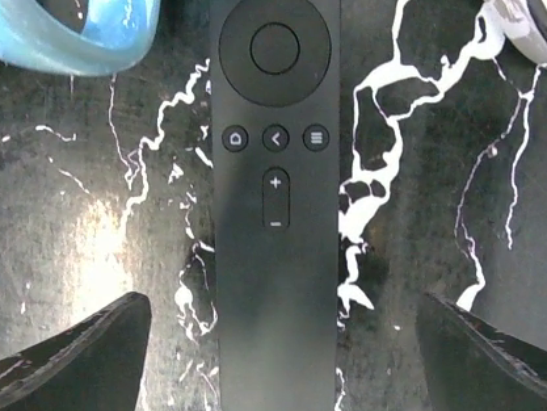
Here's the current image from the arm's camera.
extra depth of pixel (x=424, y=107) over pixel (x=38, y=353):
7 centimetres.
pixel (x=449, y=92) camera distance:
16 centimetres.
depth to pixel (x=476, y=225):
17 centimetres.
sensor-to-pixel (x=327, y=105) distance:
15 centimetres.
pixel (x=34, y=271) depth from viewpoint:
18 centimetres.
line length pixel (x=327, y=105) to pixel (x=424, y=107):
3 centimetres.
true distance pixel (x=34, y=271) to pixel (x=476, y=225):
15 centimetres.
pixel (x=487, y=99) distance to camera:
16 centimetres.
